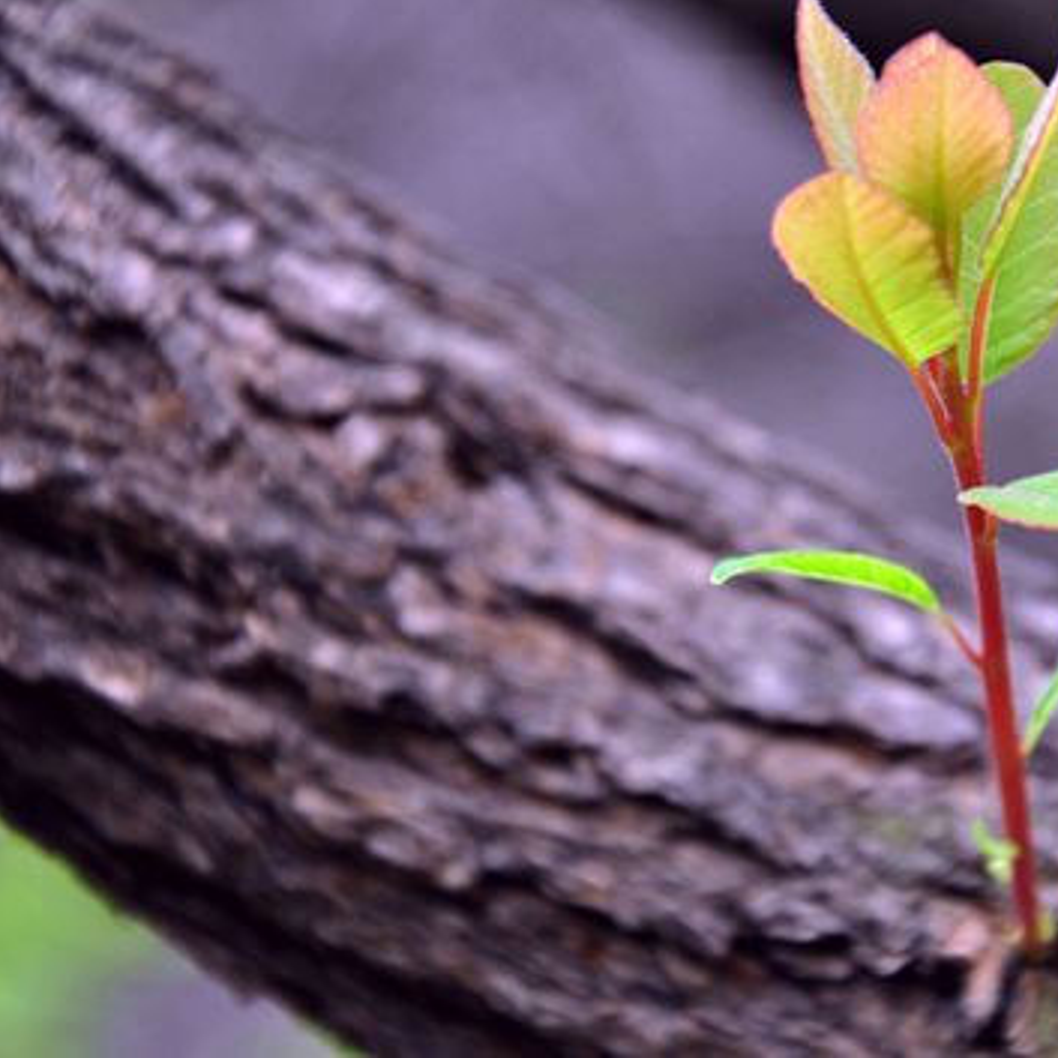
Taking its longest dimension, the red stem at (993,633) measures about 7.1 centimeters.
